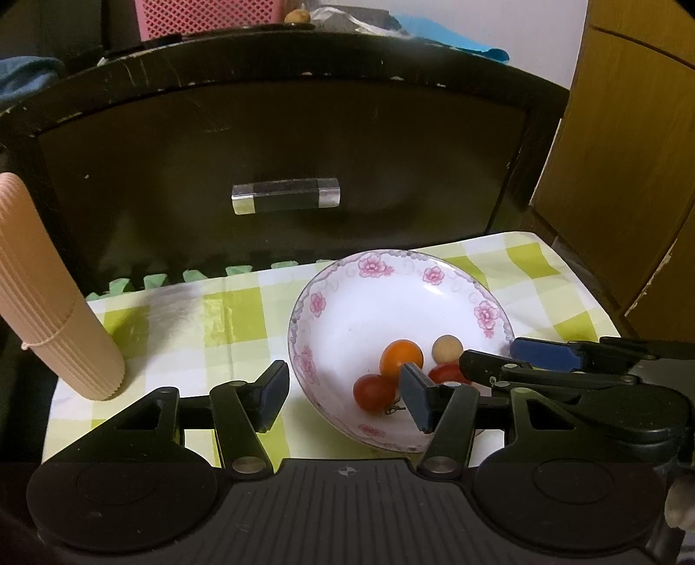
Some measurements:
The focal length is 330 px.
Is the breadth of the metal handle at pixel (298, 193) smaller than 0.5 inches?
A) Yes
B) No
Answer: B
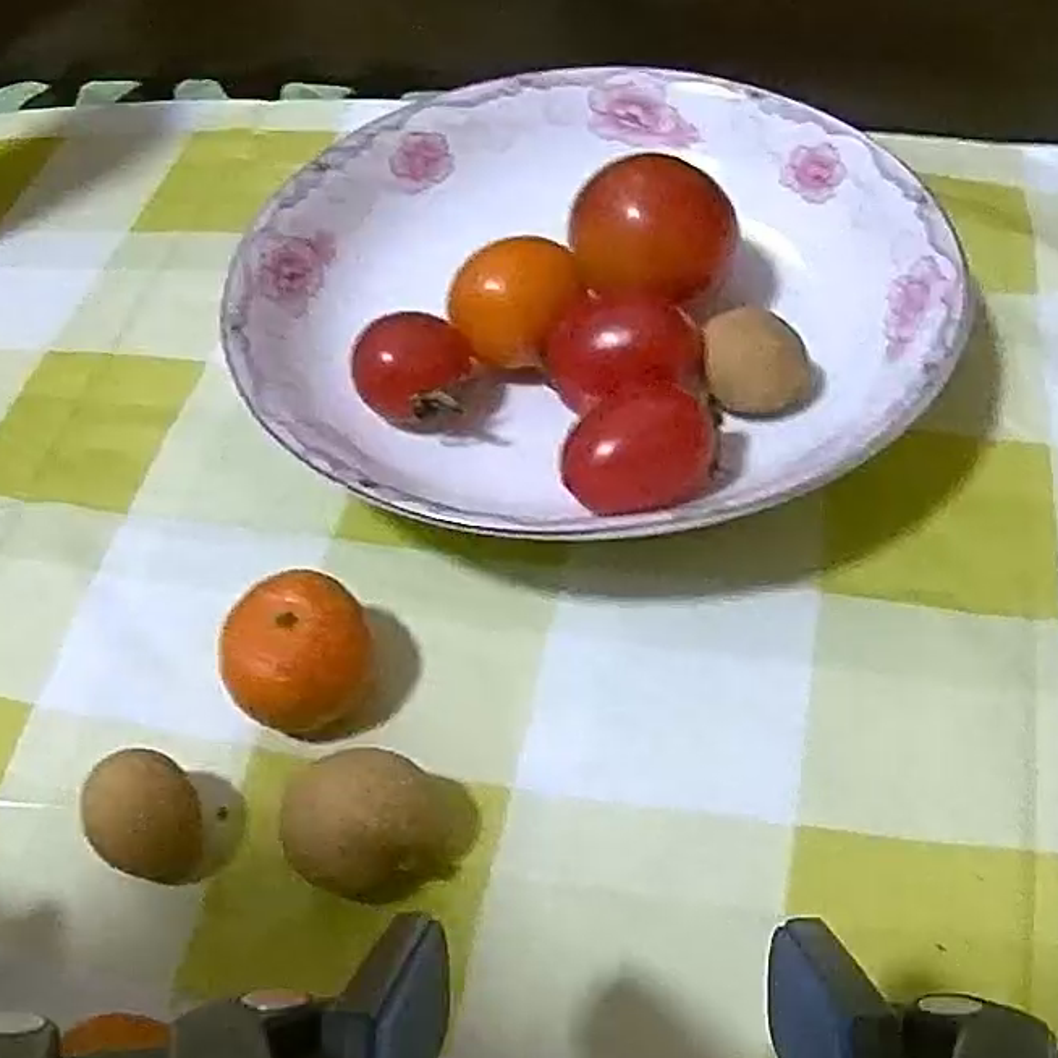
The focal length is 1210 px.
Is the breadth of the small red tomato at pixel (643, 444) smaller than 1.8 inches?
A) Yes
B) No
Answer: A
